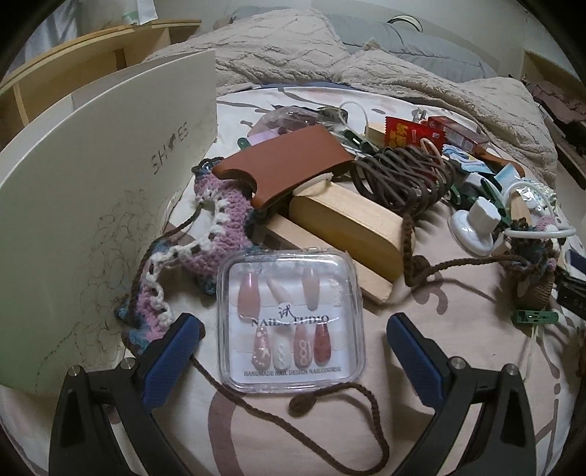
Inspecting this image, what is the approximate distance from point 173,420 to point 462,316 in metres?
0.18

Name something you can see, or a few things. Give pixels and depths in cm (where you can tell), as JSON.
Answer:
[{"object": "bedsheet", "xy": [458, 322], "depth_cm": 11.2}, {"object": "clear nail case", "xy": [291, 319]}]

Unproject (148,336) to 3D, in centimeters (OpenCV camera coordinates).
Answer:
(-7.1, 4.2, 9.1)

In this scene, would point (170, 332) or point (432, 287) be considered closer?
point (170, 332)

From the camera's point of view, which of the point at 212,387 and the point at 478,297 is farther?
the point at 478,297

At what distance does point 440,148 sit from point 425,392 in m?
0.20

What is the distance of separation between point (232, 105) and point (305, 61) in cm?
29.6

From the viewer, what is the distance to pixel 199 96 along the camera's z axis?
0.532 feet

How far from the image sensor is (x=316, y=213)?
13.5 cm

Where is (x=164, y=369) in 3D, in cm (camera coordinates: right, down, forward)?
(-4.9, 4.6, 6.9)

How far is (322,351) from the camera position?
106 mm

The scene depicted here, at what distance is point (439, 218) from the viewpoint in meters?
0.17

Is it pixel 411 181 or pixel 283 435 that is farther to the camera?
pixel 411 181

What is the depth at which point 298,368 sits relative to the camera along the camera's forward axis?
0.341ft

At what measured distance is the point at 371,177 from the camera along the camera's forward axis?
5.53 inches

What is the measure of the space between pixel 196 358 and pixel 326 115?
9.98 inches

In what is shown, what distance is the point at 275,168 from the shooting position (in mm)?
137

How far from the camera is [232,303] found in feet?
0.38
